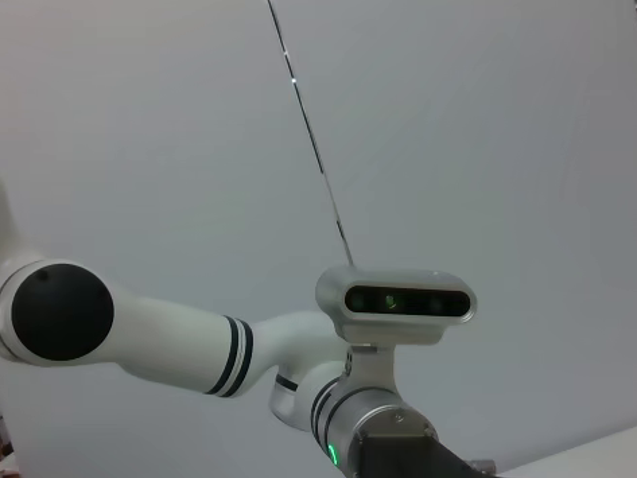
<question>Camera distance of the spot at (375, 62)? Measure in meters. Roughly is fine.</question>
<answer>Somewhere near 0.91m.</answer>
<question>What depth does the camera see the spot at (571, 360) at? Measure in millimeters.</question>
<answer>That's 929mm.</answer>
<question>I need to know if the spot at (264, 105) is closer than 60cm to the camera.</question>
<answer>Nope.</answer>
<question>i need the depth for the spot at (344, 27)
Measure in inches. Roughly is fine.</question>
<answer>It's roughly 36in from the lens.</answer>
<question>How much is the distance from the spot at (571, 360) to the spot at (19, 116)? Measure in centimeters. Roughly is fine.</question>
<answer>Just about 66cm.</answer>
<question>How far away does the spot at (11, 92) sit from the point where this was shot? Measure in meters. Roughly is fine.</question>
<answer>About 0.87m.</answer>
